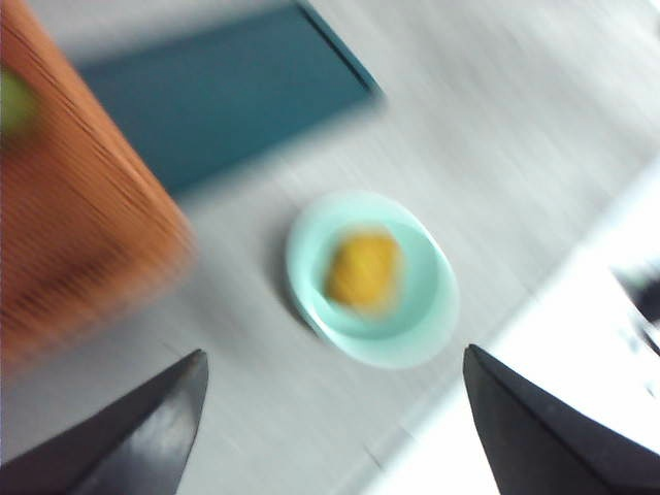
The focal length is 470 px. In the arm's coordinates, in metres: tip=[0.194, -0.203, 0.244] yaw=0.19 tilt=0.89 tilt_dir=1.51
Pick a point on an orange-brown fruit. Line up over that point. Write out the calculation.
Orange-brown fruit: pixel (362, 270)
Going straight down, the gripper lands at: (241, 446)
Gap right in the image: about 0.068 m
Gap up in the image: about 0.112 m
Image right, in the arm's axes = (cos(yaw), sin(yaw)) = (cos(0.19), sin(0.19)) = (0.982, 0.189)
Image up, in the arm's axes = (-sin(yaw), cos(yaw)) = (-0.189, 0.982)
Move = gap right * image right + gap up * image up = 0.068 * (0.982, 0.189) + 0.112 * (-0.189, 0.982) = (0.046, 0.123) m
New position = tip + move = (0.194, -0.203) + (0.046, 0.123) = (0.240, -0.080) m
Distance to move = sqrt(0.046^2 + 0.123^2) = 0.131 m
Already lined up (within 0.02 m)? 0.131 >= 0.02, so no
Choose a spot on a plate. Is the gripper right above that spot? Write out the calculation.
Plate: pixel (226, 102)
Going straight down, the gripper lands at: (241, 446)
Gap right in the image: about -0.042 m
Gap up in the image: about 0.272 m
Image right, in the arm's axes = (cos(yaw), sin(yaw)) = (cos(0.19), sin(0.19)) = (0.982, 0.189)
Image up, in the arm's axes = (-sin(yaw), cos(yaw)) = (-0.189, 0.982)
Move = gap right * image right + gap up * image up = -0.042 * (0.982, 0.189) + 0.272 * (-0.189, 0.982) = (-0.093, 0.259) m
New position = tip + move = (0.194, -0.203) + (-0.093, 0.259) = (0.101, 0.056) m
Distance to move = sqrt((-0.093)^2 + 0.259^2) = 0.275 m
Lined up (within 0.02 m)? 0.275 >= 0.02, so no
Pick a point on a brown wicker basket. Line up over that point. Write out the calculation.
Brown wicker basket: pixel (73, 206)
Going straight down, the gripper lands at: (241, 446)
Gap right in the image: about -0.132 m
Gap up in the image: about 0.147 m
Image right, in the arm's axes = (cos(yaw), sin(yaw)) = (cos(0.19), sin(0.19)) = (0.982, 0.189)
Image up, in the arm's axes = (-sin(yaw), cos(yaw)) = (-0.189, 0.982)
Move = gap right * image right + gap up * image up = -0.132 * (0.982, 0.189) + 0.147 * (-0.189, 0.982) = (-0.157, 0.119) m
New position = tip + move = (0.194, -0.203) + (-0.157, 0.119) = (0.037, -0.084) m
Distance to move = sqrt((-0.157)^2 + 0.119^2) = 0.197 m
Already lined up (within 0.02 m)? 0.197 >= 0.02, so no
